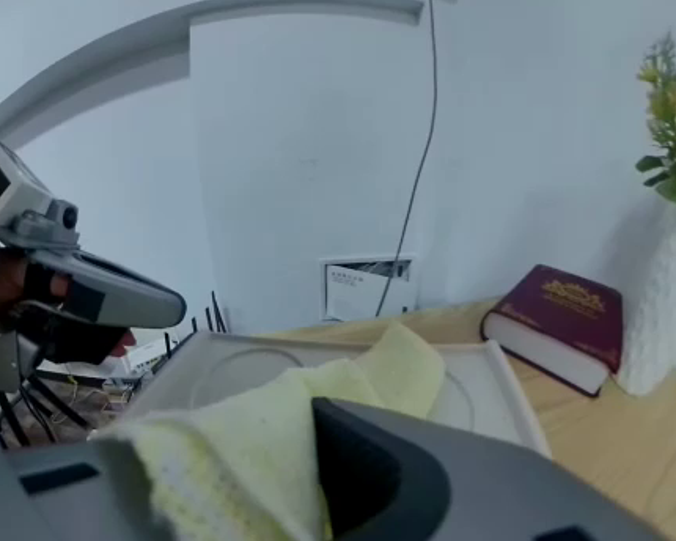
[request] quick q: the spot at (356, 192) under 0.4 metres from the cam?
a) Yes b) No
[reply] b
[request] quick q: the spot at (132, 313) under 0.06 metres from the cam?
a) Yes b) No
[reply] b
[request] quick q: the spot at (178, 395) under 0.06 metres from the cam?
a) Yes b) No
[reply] b
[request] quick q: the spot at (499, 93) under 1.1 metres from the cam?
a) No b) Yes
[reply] b
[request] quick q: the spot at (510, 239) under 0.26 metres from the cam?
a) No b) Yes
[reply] a
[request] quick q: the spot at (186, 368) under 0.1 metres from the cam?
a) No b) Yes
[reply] a
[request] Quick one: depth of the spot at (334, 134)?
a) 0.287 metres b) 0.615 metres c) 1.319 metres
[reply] b
